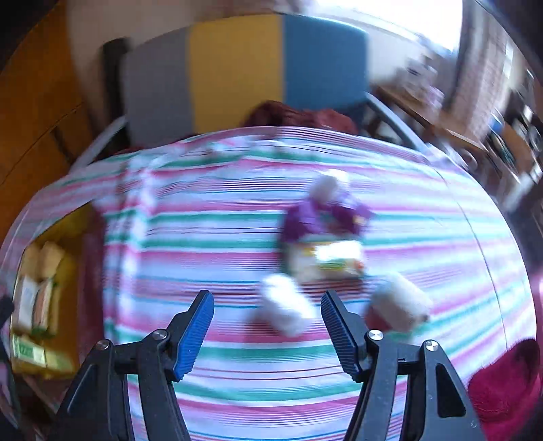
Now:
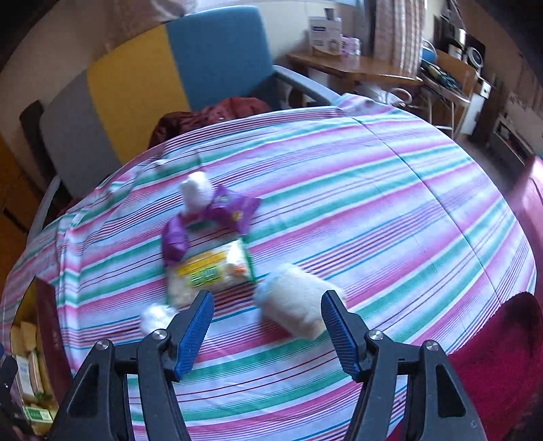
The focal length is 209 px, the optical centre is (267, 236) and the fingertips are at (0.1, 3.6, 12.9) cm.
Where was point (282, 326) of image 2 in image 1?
[385, 320]
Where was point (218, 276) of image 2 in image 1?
[343, 266]
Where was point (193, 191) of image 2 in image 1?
[333, 185]
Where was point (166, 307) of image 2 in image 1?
[291, 281]
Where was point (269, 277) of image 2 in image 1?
[387, 278]
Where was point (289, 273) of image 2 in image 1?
[401, 280]
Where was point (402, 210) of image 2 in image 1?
[461, 258]
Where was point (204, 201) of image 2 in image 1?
[337, 197]
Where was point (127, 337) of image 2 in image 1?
[216, 300]
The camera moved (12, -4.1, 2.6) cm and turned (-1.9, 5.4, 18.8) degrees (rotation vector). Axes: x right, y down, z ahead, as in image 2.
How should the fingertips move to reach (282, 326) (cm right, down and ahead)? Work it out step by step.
In image 1: (385, 320)
Lens distortion: too large to triangulate
Depth: about 17.5 cm
Right of the camera: about 1.4 cm
Down from the camera: about 8.1 cm
Offset = (right, down, depth) - fingertips = (1.4, 8.1, 17.5) - (0.1, 3.6, 12.9) = (1.3, 4.5, 4.6) cm
Would the fingertips close on that exact spot? no
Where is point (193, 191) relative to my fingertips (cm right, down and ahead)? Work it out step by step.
In image 1: (333, 185)
Lens distortion: too large to triangulate
Depth: about 22.7 cm
Right of the camera: about -8.5 cm
Down from the camera: about -5.3 cm
Offset = (right, down, depth) - fingertips = (-8.5, -5.3, 22.7) - (0.1, 3.6, 12.9) = (-8.6, -8.9, 9.8) cm
Would the fingertips close on that exact spot? no
